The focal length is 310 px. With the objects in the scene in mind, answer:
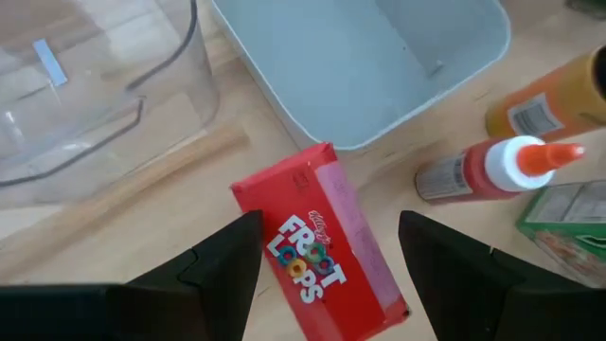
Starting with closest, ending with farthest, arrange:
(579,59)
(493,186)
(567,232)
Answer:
(493,186), (579,59), (567,232)

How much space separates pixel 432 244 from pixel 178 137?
0.661 ft

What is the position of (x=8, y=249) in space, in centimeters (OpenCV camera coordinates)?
(-20.5, 5.3, 21.0)

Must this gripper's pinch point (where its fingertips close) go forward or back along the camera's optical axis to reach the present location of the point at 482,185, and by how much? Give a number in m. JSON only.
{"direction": "forward", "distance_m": 0.055}

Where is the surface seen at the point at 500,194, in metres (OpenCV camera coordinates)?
(0.103, 0.011, 0.161)

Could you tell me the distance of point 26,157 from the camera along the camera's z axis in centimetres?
21.9

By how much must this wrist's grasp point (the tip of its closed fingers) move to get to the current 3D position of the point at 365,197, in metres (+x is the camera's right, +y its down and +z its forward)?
(0.036, 0.000, 0.127)

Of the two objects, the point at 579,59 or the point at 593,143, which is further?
the point at 593,143

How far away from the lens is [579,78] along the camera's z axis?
0.173 meters

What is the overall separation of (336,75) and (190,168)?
0.135 metres

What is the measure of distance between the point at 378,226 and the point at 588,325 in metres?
0.193

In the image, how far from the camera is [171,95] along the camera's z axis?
0.767 ft

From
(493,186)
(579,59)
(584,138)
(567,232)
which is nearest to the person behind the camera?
(493,186)

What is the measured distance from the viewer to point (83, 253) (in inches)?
8.44

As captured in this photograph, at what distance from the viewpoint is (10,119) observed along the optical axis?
0.221 m

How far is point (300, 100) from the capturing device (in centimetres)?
24.0

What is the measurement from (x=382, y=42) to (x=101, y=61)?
0.221 m

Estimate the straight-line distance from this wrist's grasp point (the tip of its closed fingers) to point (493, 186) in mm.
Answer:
102

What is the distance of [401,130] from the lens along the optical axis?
0.246 m

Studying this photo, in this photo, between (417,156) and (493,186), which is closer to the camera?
(493,186)

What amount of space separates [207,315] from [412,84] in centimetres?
23.8

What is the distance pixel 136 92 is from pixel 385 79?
0.195 meters

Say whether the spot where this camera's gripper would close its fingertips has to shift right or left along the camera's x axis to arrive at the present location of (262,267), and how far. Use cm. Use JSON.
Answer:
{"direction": "left", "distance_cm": 4.1}

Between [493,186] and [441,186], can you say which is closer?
[493,186]

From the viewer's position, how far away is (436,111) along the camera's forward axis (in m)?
0.250

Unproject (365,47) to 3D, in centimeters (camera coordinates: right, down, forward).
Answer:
(5.0, -10.3, 25.1)

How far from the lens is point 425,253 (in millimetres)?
87
